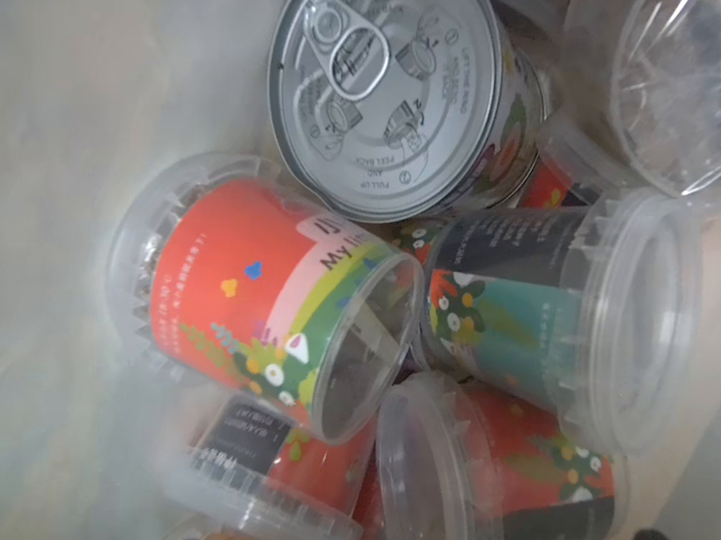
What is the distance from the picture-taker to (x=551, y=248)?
0.121 metres

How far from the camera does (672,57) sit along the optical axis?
4.70 inches

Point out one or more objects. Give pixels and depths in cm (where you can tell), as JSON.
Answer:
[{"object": "red-labelled jar", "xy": [263, 293], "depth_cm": 13.7}, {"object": "tipped jar", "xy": [494, 494]}, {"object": "metal pull-tab lid", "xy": [374, 71], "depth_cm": 15.0}, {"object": "dark-labelled jar", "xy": [533, 314]}]

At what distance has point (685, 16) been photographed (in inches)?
4.56

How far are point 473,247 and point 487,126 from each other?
3.3 cm

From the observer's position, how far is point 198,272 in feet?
0.472

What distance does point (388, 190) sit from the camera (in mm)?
152

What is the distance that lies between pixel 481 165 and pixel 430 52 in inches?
1.34

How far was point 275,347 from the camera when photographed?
0.134 metres

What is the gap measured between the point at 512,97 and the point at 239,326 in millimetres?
99

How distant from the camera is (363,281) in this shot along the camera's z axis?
135 mm

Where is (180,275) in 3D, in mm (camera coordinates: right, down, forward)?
(-50, 2, 146)

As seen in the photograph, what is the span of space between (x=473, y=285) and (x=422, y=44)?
68 millimetres

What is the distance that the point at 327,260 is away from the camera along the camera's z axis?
138 millimetres

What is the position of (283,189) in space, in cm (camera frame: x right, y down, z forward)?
(-2.3, -2.4, 16.2)
